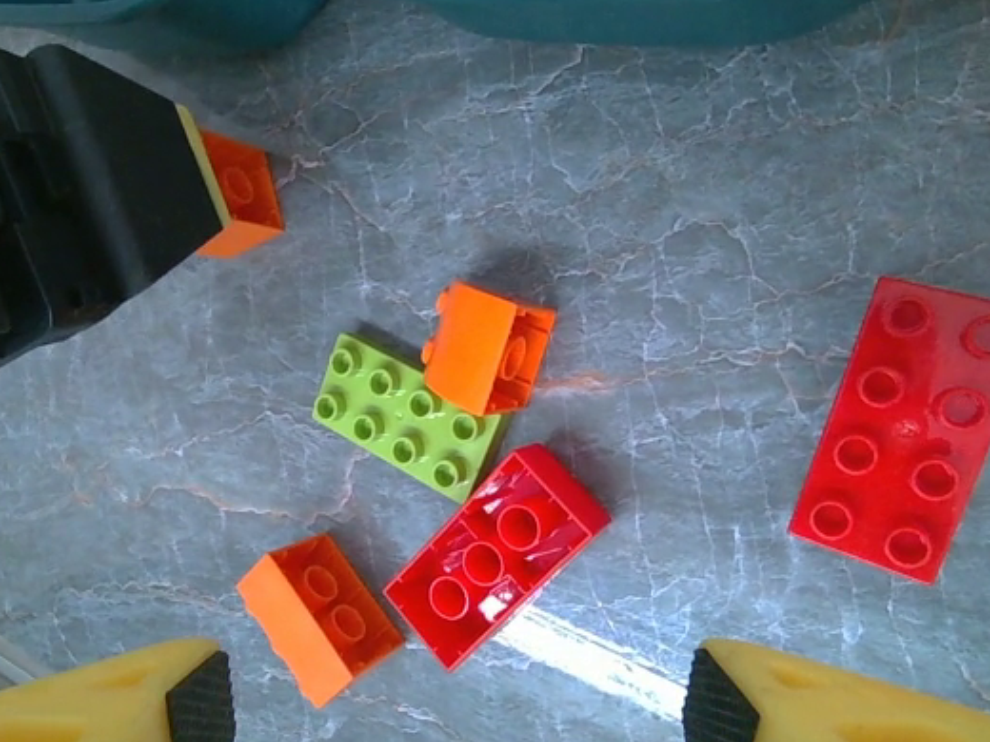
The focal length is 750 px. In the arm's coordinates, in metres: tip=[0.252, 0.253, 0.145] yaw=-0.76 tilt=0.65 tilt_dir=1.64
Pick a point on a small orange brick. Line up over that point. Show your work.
Small orange brick: pixel (318, 613)
Where the gripper would land: (684, 506)
Gap right in the picture ~ -0.105 m
Gap up in the picture ~ -0.039 m
Picture right, in the arm's axes = (cos(yaw), sin(yaw)) = (cos(-0.76), sin(-0.76)) = (0.725, -0.689)
Picture up, in the arm's axes = (-sin(yaw), cos(yaw)) = (0.689, 0.725)
Move = gap right * picture right + gap up * picture up = -0.105 * (0.725, -0.689) + (-0.039) * (0.689, 0.725) = (-0.103, 0.044) m
Target = tip + move = (0.252, 0.253) + (-0.103, 0.044) = (0.149, 0.297) m
Distance to move = sqrt((-0.103)**2 + 0.044**2) = 0.112 m
Lined up before moving (within 0.02 m)? 0.112 >= 0.02, so no
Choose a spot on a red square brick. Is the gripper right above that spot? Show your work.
Red square brick: pixel (495, 556)
Where the gripper would land: (684, 506)
Gap right in the picture ~ -0.048 m
Gap up in the picture ~ -0.016 m
Picture right, in the arm's axes = (cos(yaw), sin(yaw)) = (cos(-0.76), sin(-0.76)) = (0.725, -0.689)
Picture up, in the arm's axes = (-sin(yaw), cos(yaw)) = (0.689, 0.725)
Move = gap right * picture right + gap up * picture up = -0.048 * (0.725, -0.689) + (-0.016) * (0.689, 0.725) = (-0.046, 0.021) m
Target = tip + move = (0.252, 0.253) + (-0.046, 0.021) = (0.206, 0.274) m
Distance to move = sqrt((-0.046)**2 + 0.021**2) = 0.051 m
Lined up (within 0.02 m)? 0.051 >= 0.02, so no
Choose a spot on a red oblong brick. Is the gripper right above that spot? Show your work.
Red oblong brick: pixel (914, 429)
Where the gripper would land: (684, 506)
Gap right in the picture ~ 0.054 m
Gap up in the picture ~ 0.025 m
Picture right, in the arm's axes = (cos(yaw), sin(yaw)) = (cos(-0.76), sin(-0.76)) = (0.725, -0.689)
Picture up, in the arm's axes = (-sin(yaw), cos(yaw)) = (0.689, 0.725)
Move = gap right * picture right + gap up * picture up = 0.054 * (0.725, -0.689) + 0.025 * (0.689, 0.725) = (0.056, -0.019) m
Target = tip + move = (0.252, 0.253) + (0.056, -0.019) = (0.308, 0.234) m
Distance to move = sqrt(0.056**2 + (-0.019)**2) = 0.059 m
Lined up (within 0.02 m)? 0.059 >= 0.02, so no
